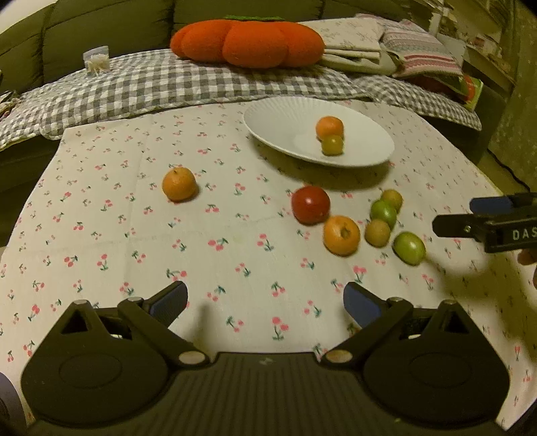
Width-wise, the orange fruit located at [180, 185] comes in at 3.6 centimetres.
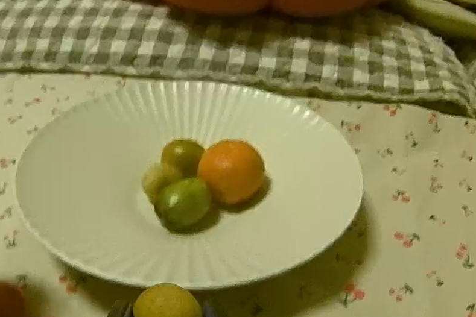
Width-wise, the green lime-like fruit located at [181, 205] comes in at 3.3 centimetres.
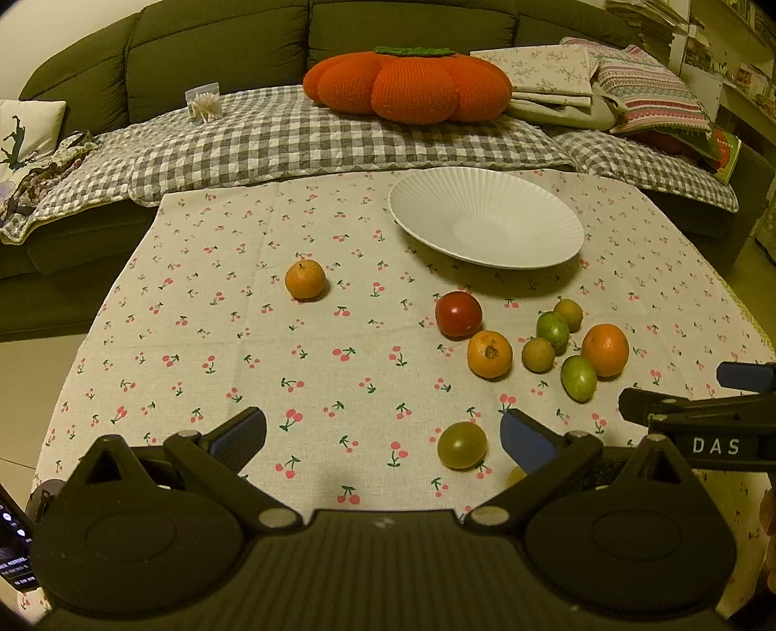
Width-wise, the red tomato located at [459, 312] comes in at 3.7 centimetres.
